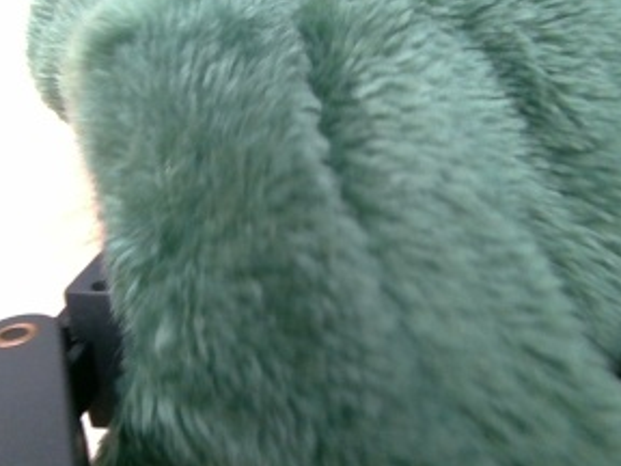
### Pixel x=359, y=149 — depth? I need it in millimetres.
61 millimetres.

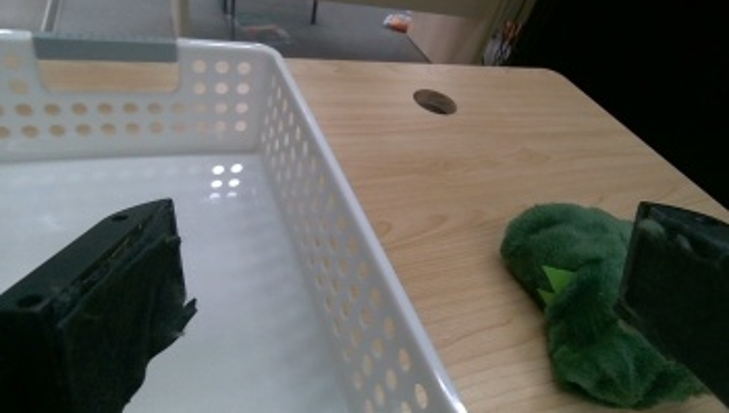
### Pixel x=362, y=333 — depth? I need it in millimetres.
211 millimetres.

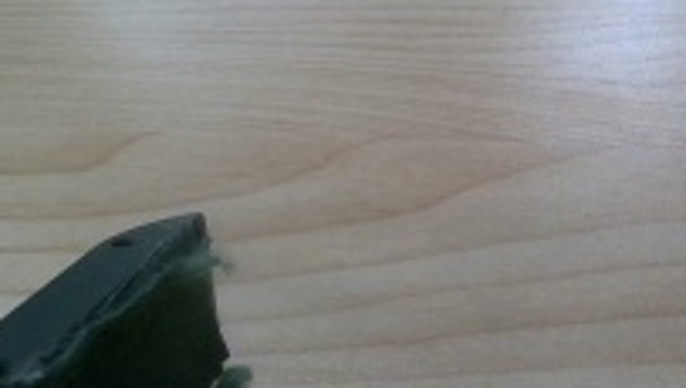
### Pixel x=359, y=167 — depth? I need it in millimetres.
169 millimetres.

